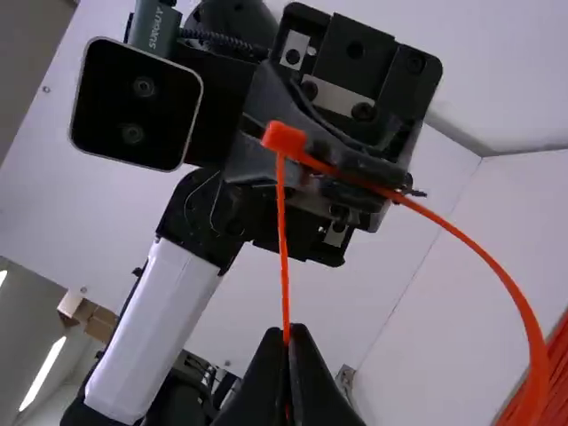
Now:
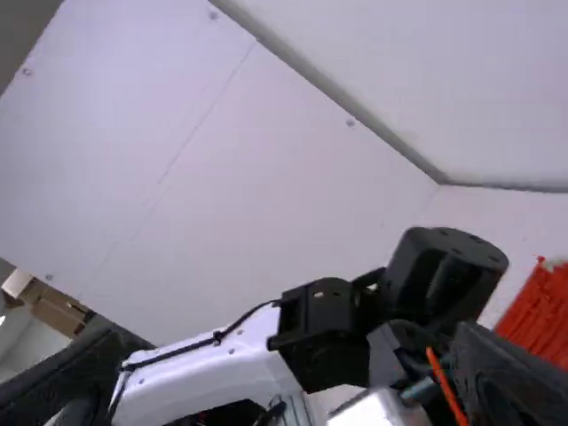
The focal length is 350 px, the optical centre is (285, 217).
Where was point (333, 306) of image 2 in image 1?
moved
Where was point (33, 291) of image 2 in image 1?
[85, 311]
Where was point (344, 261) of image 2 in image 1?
[382, 250]
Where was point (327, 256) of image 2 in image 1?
[363, 246]
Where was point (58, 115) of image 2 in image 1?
hidden
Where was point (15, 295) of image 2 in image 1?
[70, 315]
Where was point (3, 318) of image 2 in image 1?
[64, 338]
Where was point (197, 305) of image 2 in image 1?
[230, 309]
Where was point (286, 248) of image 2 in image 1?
hidden
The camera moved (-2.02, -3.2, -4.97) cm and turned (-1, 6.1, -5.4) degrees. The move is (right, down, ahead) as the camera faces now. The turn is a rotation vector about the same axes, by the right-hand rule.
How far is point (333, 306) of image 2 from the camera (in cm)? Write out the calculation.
Match in image 1: it moved, so can't triangulate
Estimated depth ≈ 27.2 cm
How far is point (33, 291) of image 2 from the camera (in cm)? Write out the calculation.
Match in image 1: (85, 311)
Lens distortion: small
Corrected for the turn = (85, 311) rotated by (1, -6.1, 5.4) degrees = (25, 289)
Disparity in x = 25 − 33 = -8 px, too small to triangulate
Estimated depth ≈ 266.4 cm
